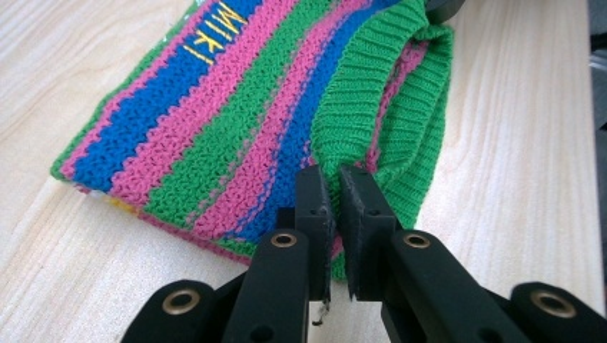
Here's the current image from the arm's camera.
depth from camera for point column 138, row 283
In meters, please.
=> 0.115 meters.
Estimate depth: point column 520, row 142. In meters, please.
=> 0.151 meters.
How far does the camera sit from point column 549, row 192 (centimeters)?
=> 14.1 centimeters.
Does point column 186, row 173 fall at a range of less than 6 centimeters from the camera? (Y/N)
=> N.
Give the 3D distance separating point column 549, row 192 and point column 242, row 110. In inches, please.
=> 5.6 inches.
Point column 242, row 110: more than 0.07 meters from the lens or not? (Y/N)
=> Y.
